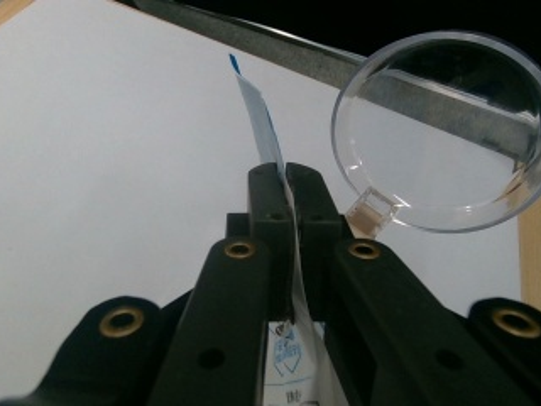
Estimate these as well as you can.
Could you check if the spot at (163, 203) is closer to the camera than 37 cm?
yes
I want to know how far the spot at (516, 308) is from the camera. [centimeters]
7 cm
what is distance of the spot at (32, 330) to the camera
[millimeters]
209 mm
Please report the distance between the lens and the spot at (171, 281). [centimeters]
24 cm
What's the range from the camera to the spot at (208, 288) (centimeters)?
7 cm
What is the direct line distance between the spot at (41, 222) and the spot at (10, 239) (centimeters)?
2 cm
